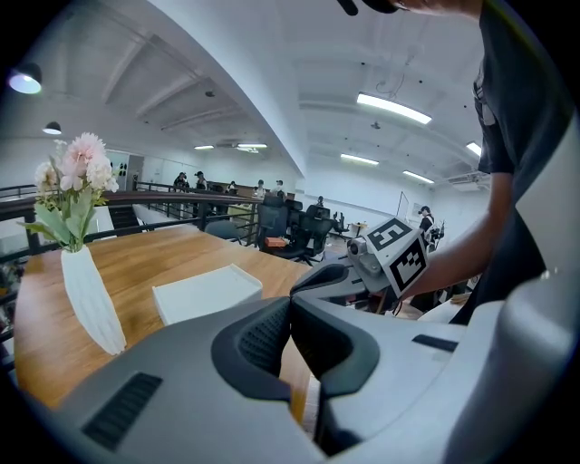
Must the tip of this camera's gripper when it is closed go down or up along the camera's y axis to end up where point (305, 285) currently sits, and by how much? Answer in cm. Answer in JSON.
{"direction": "down", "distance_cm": 2.9}

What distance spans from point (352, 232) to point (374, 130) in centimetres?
401.5

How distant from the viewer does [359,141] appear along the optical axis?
12.884ft

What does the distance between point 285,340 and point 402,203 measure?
139.99 inches

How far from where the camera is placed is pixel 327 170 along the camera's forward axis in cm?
557.9

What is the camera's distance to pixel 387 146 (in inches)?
141.19

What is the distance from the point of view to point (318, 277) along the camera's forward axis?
0.690ft

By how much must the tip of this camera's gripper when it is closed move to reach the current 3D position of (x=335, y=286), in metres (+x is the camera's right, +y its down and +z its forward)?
(0.050, 0.019, 0.058)

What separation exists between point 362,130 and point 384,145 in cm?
107.9

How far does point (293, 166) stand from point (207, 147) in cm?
463.2

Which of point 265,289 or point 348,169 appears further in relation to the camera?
point 348,169

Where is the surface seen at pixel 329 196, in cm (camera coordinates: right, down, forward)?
(165.8, -155.3, 574.5)

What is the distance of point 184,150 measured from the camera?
16.549ft

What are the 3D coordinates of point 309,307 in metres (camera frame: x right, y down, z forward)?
(0.013, 0.053, 0.088)

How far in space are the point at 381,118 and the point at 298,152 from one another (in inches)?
98.74

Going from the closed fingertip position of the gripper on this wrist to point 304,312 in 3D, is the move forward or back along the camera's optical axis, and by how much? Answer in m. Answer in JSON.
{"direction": "back", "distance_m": 0.022}

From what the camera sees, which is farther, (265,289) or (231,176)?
(231,176)

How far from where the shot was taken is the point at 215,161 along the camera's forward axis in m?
5.80

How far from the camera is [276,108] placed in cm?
194.9

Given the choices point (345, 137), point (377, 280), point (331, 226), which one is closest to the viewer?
point (377, 280)

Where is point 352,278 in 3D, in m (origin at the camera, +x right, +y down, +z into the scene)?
(0.083, 0.064, 0.173)

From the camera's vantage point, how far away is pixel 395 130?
269.3cm

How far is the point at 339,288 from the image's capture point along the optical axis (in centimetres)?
16.5

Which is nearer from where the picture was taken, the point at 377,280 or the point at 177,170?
the point at 377,280

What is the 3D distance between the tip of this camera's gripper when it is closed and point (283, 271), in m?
0.57

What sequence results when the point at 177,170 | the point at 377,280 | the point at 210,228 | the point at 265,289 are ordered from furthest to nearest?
the point at 177,170 → the point at 210,228 → the point at 265,289 → the point at 377,280

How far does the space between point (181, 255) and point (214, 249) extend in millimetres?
177
